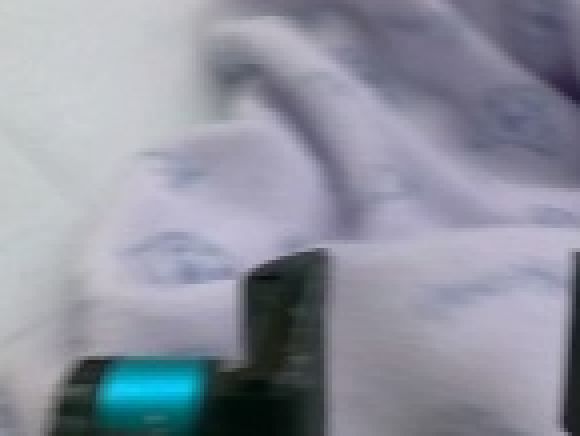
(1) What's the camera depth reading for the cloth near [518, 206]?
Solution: 0.237 metres
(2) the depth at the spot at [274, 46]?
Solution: 0.246 metres
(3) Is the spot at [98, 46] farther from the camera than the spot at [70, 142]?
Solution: yep
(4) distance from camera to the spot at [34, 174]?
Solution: 0.229 metres
